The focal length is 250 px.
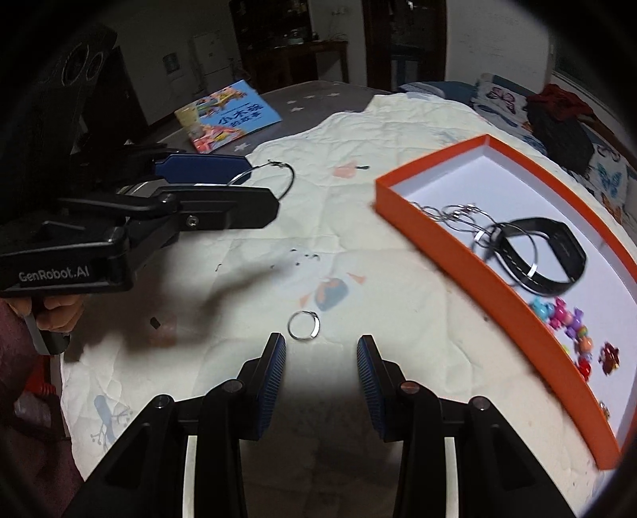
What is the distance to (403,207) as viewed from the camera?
5.88 inches

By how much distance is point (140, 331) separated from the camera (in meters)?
0.134

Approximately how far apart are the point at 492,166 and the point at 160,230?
0.303 m

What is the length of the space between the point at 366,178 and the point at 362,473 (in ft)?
0.717

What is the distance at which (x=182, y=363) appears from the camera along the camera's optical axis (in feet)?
0.399

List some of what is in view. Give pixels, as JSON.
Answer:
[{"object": "small ring", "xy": [317, 329]}]

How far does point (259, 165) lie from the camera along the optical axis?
22.7 centimetres

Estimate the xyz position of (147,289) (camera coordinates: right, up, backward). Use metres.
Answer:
(-0.133, -0.011, -0.154)

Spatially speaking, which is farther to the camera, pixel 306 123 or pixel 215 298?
pixel 306 123

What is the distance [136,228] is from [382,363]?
0.104m

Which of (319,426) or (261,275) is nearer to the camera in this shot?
(319,426)

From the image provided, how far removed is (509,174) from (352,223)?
205 mm

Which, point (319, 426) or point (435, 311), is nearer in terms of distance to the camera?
point (319, 426)

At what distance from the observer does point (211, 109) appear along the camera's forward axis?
30.8 cm

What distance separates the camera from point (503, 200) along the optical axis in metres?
0.174

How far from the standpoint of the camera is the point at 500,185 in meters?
0.187

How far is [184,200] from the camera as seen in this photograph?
0.078 meters

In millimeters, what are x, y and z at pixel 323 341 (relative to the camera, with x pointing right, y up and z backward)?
(2, -36, -128)
